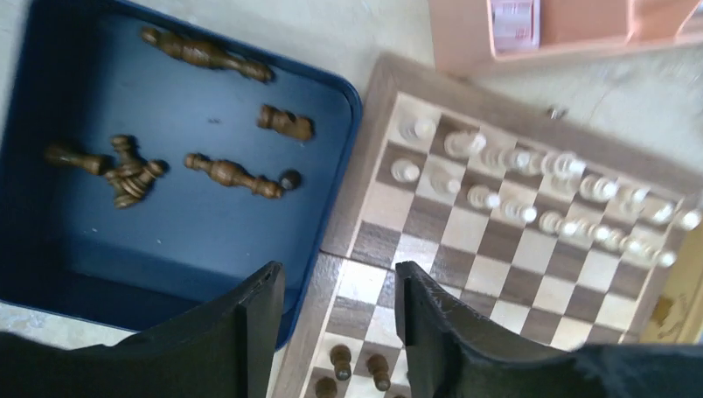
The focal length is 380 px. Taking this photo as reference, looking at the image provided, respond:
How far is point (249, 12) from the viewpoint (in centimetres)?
26.3

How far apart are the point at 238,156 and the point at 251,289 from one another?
182mm

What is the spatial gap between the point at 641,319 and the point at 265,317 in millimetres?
341

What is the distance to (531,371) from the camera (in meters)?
0.040

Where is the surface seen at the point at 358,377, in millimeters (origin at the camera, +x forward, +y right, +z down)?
(286, 5, 138)

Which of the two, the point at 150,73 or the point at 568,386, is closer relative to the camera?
the point at 568,386

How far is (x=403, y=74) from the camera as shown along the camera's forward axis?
256 millimetres

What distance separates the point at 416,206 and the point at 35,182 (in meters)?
0.247

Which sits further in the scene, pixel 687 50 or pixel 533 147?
pixel 687 50

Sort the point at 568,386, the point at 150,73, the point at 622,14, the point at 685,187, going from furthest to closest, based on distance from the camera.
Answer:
the point at 685,187 > the point at 150,73 > the point at 622,14 > the point at 568,386

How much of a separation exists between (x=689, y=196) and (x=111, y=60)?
446 millimetres

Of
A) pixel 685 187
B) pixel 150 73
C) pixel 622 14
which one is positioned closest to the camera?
pixel 622 14

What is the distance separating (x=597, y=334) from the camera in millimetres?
303

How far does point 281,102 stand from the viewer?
0.271 metres

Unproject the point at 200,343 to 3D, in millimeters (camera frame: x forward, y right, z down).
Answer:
(71, -28, 27)

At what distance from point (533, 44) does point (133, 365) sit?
305mm

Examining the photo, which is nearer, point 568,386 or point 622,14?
point 568,386

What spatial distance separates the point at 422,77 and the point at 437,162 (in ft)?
0.195

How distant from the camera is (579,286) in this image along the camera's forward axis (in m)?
0.294

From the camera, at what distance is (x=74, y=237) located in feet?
0.888

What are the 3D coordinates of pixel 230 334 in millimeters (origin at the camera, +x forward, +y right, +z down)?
(82, -26, 29)

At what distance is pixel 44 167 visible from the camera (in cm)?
24.5

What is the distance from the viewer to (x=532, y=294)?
291mm
